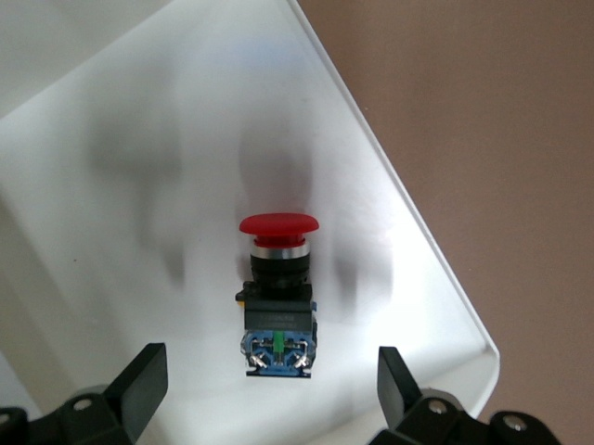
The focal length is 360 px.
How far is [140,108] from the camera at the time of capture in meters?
0.20

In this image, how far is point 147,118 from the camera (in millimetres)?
198

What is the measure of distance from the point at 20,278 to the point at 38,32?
137mm

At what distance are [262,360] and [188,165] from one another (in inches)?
4.37

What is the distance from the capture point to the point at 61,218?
0.21 meters

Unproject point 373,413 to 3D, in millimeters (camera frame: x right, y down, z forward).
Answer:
(43, 110, 206)

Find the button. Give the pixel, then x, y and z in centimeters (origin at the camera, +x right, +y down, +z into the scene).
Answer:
(278, 297), at (-1.0, 3.5, 17.3)

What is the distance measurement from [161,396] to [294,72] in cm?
16.7

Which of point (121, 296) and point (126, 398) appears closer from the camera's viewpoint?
point (126, 398)

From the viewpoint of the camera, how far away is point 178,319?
210 mm

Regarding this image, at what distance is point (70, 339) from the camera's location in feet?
0.70

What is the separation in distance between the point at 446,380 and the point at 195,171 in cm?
18.2

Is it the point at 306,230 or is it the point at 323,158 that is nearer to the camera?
the point at 306,230

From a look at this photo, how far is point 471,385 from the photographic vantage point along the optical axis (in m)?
0.18

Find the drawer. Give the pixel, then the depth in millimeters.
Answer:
[111, 185], 203 millimeters

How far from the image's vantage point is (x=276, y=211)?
200mm

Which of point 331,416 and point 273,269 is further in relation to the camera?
point 331,416

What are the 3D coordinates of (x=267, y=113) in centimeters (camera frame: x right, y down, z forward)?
(-1.7, -6.0, 19.4)

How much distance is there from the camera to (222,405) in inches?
8.47
